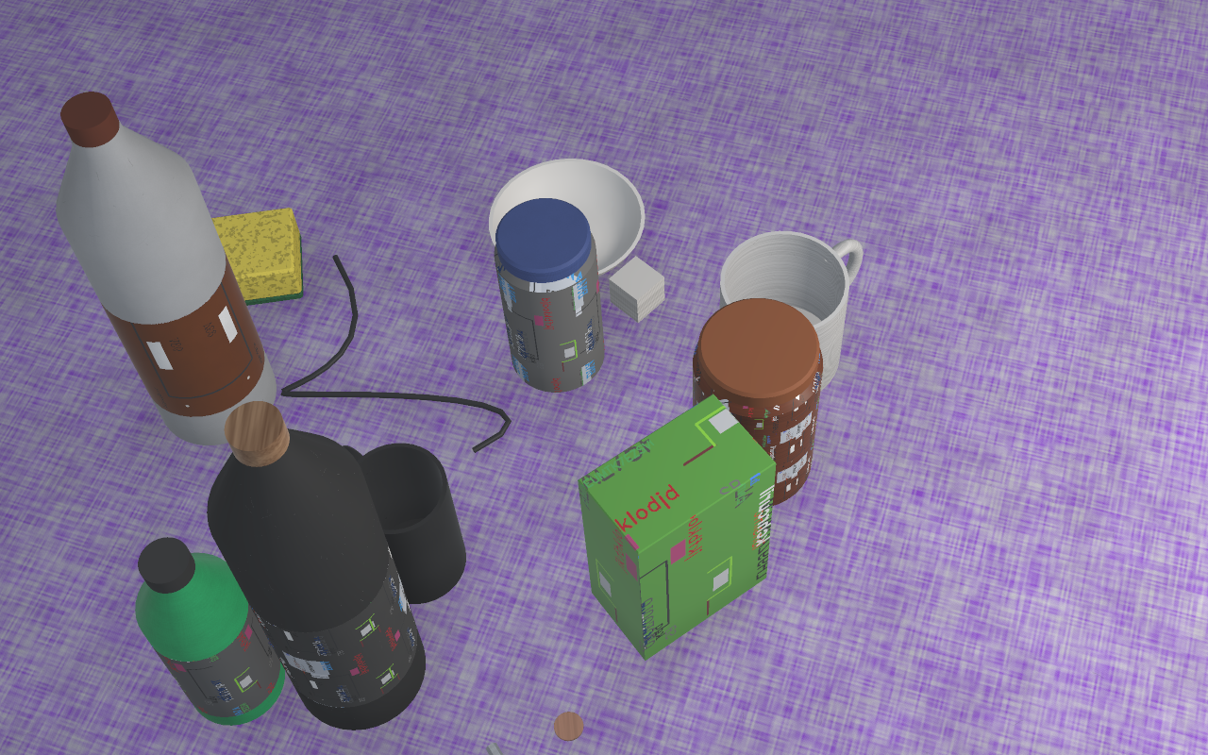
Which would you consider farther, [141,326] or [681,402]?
[681,402]

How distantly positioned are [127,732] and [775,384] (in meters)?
0.484

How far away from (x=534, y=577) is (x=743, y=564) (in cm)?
15.0

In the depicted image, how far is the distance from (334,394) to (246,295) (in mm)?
115

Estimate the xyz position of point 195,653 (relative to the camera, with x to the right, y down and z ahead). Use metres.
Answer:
(-0.245, 0.166, 0.956)

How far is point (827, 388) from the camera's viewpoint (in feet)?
3.853

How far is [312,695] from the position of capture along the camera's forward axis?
3.299 ft

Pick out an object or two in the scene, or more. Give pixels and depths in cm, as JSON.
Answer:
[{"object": "jar", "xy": [550, 293], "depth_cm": 107.4}, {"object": "bottle", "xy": [159, 272], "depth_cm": 100.4}]

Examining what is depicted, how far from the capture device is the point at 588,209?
1.273m

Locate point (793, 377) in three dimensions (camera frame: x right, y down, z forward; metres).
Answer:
(0.120, 0.000, 1.006)

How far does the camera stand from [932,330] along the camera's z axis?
1198mm

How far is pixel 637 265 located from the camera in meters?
1.208

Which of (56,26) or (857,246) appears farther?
(56,26)

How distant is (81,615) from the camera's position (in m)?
1.102

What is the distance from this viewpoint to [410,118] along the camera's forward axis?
134.1cm

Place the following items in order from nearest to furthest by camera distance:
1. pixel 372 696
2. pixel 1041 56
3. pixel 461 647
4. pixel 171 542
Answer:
1. pixel 171 542
2. pixel 372 696
3. pixel 461 647
4. pixel 1041 56

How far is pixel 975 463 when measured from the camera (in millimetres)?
1134

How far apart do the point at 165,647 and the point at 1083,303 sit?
708 millimetres
